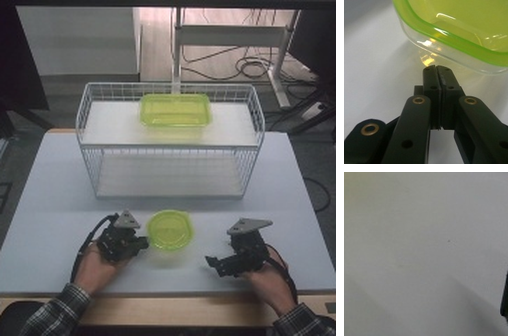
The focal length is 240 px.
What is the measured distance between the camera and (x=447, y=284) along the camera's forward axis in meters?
0.125

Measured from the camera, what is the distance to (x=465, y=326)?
11.7 centimetres

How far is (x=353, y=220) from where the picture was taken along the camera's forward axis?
0.442 ft

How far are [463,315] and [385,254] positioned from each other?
0.048 metres

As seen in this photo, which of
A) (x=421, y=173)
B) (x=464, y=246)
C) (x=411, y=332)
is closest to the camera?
(x=411, y=332)

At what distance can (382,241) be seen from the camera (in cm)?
13.1

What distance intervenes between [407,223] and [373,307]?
5.2 centimetres

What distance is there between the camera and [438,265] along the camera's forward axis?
5.07 inches

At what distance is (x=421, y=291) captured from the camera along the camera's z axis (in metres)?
0.121

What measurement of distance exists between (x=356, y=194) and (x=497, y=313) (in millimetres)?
100

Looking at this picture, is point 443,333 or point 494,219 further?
point 494,219

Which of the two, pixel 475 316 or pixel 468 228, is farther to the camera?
pixel 468 228

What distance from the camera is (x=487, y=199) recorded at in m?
0.152

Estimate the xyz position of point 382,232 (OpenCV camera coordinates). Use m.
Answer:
(-0.025, -0.012, 0.133)

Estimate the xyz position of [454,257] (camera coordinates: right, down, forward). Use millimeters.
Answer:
(14, 2, 132)

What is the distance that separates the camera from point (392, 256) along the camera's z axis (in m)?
0.128

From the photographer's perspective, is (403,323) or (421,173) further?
(421,173)

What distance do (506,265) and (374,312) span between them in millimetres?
71

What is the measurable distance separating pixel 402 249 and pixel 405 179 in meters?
0.049

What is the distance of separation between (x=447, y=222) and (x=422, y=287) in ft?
0.137

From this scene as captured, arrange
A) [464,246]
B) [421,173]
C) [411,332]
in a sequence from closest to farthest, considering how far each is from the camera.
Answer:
[411,332] < [464,246] < [421,173]

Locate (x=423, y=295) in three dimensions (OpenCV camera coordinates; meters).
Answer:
(-0.002, 0.020, 0.121)

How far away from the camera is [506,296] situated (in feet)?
0.312
